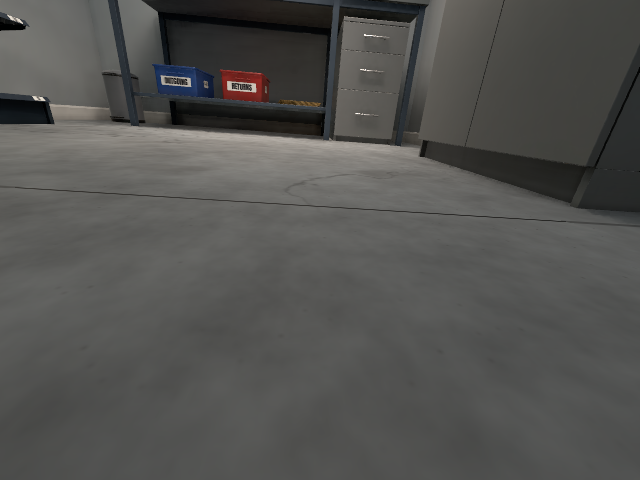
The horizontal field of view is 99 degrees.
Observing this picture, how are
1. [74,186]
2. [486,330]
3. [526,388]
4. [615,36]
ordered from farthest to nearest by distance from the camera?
[615,36] > [74,186] > [486,330] > [526,388]

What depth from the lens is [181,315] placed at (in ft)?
0.590

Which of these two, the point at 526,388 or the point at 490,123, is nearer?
the point at 526,388

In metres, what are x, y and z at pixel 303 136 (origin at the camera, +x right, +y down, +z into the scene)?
(-0.141, -0.885, 2.343)

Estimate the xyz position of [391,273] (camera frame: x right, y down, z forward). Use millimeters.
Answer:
(66, 31, 252)

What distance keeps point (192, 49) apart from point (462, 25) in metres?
2.305

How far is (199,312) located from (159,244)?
126 mm

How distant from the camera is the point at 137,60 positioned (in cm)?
239.7

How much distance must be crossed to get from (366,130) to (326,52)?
919 mm

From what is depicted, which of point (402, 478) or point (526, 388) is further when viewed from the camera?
point (526, 388)

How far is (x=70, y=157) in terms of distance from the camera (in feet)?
2.184

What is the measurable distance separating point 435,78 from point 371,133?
0.878m

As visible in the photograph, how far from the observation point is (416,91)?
2.516 m

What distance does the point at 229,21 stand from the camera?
7.434 feet

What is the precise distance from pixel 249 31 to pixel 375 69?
4.065 feet

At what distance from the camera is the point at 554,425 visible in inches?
5.08

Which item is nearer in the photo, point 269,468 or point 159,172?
point 269,468

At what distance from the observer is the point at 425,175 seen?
0.817 metres

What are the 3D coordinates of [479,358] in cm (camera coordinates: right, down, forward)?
(9.6, 7.1, 16.4)

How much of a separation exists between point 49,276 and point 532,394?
1.079ft

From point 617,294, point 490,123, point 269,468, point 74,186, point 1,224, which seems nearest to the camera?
point 269,468

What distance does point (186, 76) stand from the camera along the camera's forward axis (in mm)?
1892

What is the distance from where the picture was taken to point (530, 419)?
0.430ft
